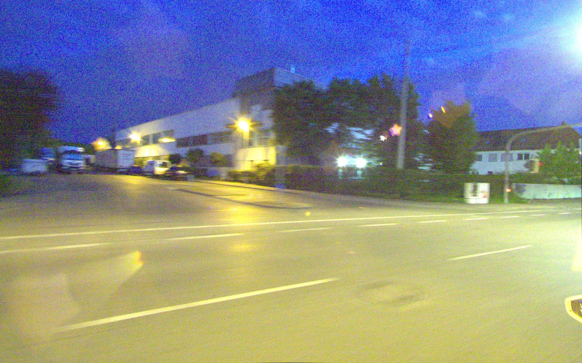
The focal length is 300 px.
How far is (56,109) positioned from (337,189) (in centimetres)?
1921

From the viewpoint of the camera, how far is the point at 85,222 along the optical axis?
8.59m

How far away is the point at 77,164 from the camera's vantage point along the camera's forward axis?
39606mm

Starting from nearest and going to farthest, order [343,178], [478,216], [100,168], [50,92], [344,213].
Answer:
[344,213]
[478,216]
[50,92]
[343,178]
[100,168]

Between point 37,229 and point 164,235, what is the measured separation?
10.5 feet

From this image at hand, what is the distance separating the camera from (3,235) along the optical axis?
6642mm

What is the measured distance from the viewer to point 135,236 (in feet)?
23.5

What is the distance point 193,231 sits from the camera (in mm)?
7921

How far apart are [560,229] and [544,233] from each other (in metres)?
1.82

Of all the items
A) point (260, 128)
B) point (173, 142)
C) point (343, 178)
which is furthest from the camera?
point (173, 142)

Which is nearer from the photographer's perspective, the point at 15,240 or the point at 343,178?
the point at 15,240

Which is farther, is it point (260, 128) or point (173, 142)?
point (173, 142)

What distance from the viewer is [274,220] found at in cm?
1038

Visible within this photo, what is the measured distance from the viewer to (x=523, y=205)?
21.1 m

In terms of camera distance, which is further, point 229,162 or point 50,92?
point 229,162

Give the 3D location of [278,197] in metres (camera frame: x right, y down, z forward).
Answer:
(-0.99, 0.89, 19.60)

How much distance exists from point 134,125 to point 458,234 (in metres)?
68.1

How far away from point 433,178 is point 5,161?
25647 millimetres

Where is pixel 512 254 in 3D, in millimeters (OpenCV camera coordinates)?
(4878, 1512, 6639)

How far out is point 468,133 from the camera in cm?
2534

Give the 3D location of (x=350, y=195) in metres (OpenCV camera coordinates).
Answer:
(4.39, 0.85, 22.69)

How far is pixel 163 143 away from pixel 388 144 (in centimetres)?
4165

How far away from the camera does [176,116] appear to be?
49.7 m
